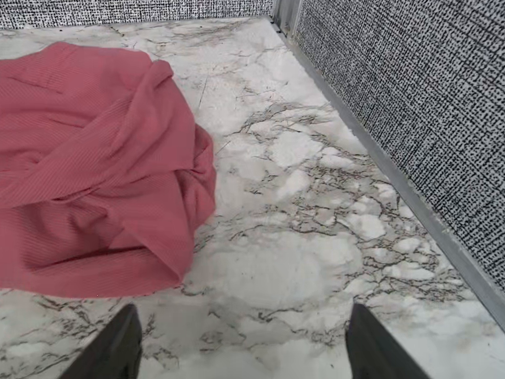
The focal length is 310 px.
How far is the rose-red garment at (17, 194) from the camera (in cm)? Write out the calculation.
Physical size ≈ 13.7 cm
Endpoints: (17, 58), (17, 288)
Size in pixels = 288 - 58 = 230 px
Depth = focal length * physical size / size in pixels = 310 * 13.7 / 230 = 18.5 cm
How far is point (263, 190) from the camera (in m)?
0.271
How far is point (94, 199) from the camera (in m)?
0.184
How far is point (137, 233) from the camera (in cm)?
19.3
